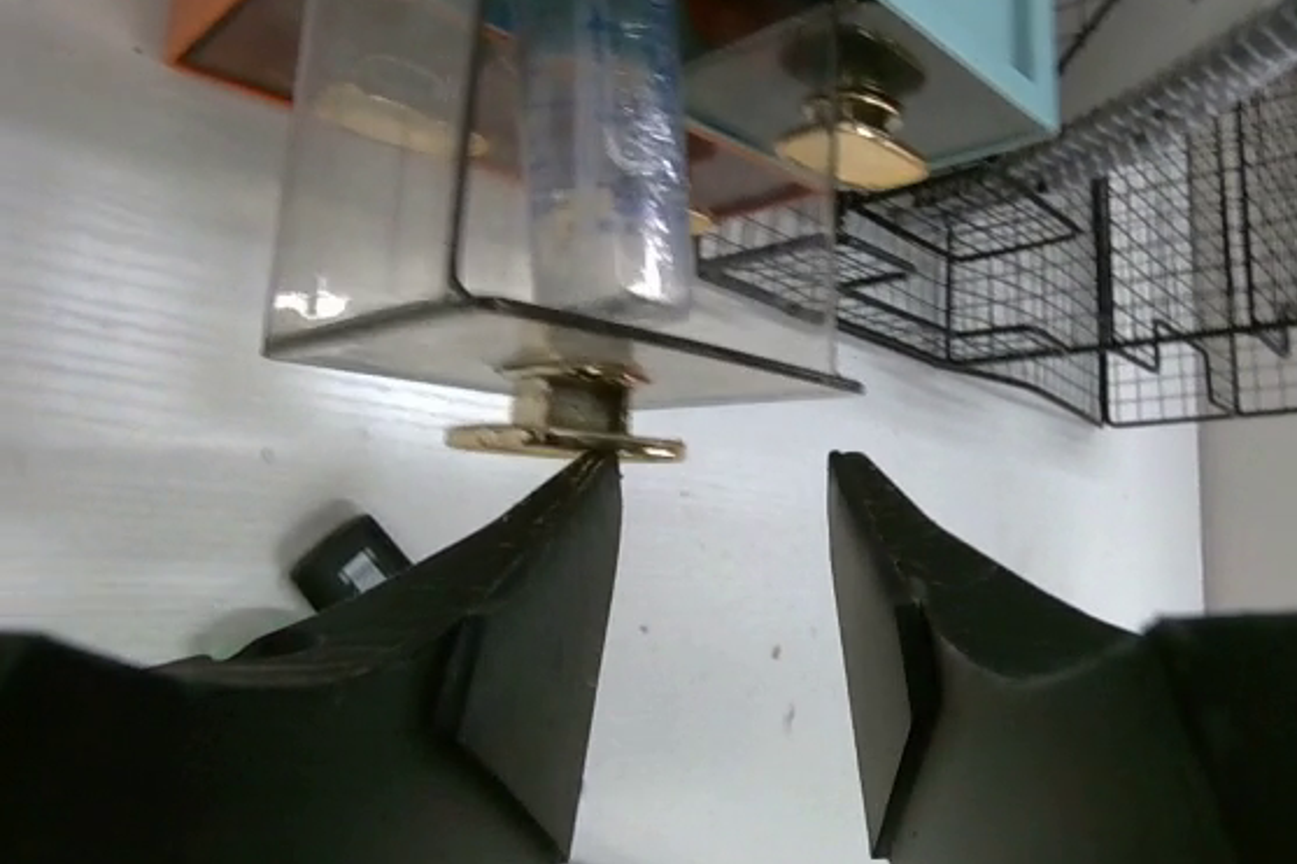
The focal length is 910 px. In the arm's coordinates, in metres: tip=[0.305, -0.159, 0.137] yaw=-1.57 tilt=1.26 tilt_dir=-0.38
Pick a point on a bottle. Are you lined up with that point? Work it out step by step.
Bottle: at (592, 8)
Going straight down, the gripper lands at: (351, 499)
Error right in the picture ≈ -0.010 m, after correcting for the viewing angle (in raw pixels, the point is right of the landing spot)
Error up in the picture ≈ 0.089 m
Picture right, in the arm's axes = (cos(yaw), sin(yaw)) = (cos(-1.57), sin(-1.57)) = (0.001, -1.000)
Picture up, in the arm's axes = (-sin(yaw), cos(yaw)) = (1.000, 0.001)
Move = error right × picture right + error up × picture up = -0.010 × (0.001, -1.000) + 0.089 × (1.000, 0.001) = (0.089, 0.010) m
Goal = tip + move = (0.305, -0.159) + (0.089, 0.010) = (0.394, -0.149) m
Distance to move = √(0.089² + 0.010²) = 0.090 m
Lined up (within 0.02 m)? 0.090 ≥ 0.02, so no
